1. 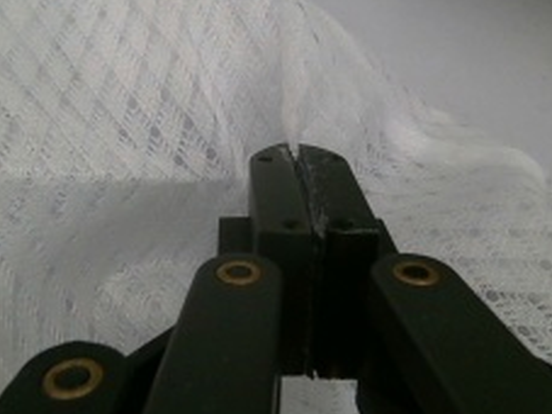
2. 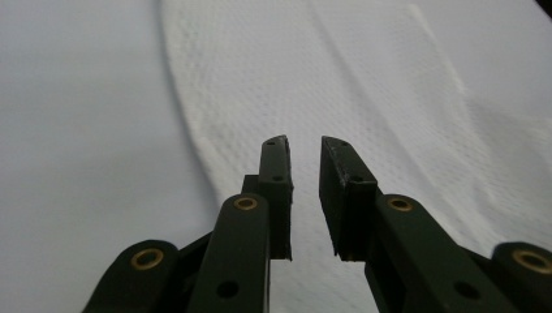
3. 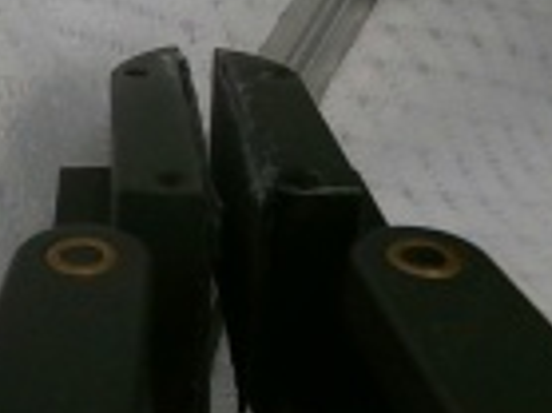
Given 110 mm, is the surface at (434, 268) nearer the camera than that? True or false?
True.
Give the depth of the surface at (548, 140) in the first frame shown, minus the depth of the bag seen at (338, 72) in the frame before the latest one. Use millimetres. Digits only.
-53
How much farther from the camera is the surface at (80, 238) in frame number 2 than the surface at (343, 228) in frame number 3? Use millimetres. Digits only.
52
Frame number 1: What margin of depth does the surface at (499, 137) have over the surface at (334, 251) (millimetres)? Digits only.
93
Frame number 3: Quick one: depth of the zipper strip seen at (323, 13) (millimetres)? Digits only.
139
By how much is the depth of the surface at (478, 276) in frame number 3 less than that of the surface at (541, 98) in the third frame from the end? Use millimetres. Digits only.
120
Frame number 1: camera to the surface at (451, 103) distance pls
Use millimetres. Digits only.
175
